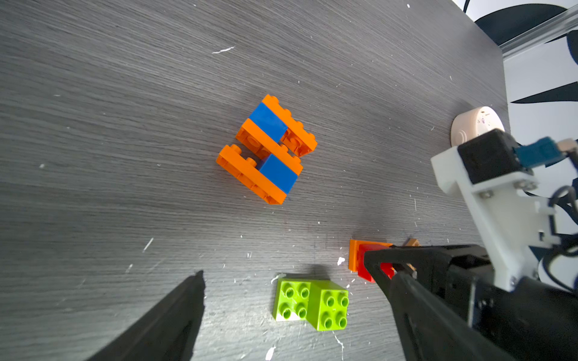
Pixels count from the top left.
How long is the green two-by-four brick at 312,300 in actual size?
[A] 4.1 centimeters [B] 6.7 centimeters
B

I'd like to know the distance between the green two-by-four brick at 312,300 and the small green square brick at 293,290. Give it in cm.
2.1 centimeters

